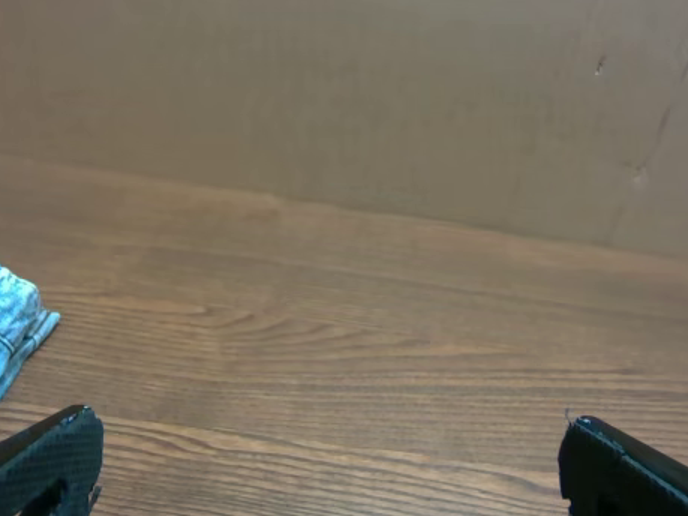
(1) I wonder if pixel [266, 273] is further away from the camera than pixel [373, 249]. True or false?
Solution: false
(2) How far does pixel [266, 273] sit from pixel [191, 501] (m)? Use a full sentence.
Solution: Going straight from pixel [191, 501] to pixel [266, 273] covers 0.234 m.
(3) quick q: pixel [113, 479] farther from cam than pixel [685, 420]? True or false?
Solution: false
(4) Kindly provide the distance between pixel [685, 420] and pixel [113, 479]. In m, please. Use a full sentence.
Solution: The distance separating pixel [685, 420] and pixel [113, 479] is roughly 0.403 m.
(5) Which would the camera see as farther away: pixel [191, 501] or pixel [302, 105]? Use a full sentence.
Solution: Between pixel [191, 501] and pixel [302, 105], the object deeper in the scene is pixel [302, 105].
(6) What's the depth to pixel [465, 486] (m)? Use a full sentence.
Solution: The range from the camera to pixel [465, 486] is 0.289 m.
(7) How much distance lies between pixel [302, 105] and pixel [373, 249], point to point (m)? Use a full sentence.
Solution: Pixel [373, 249] lies at a distance from pixel [302, 105] of about 0.190 m.
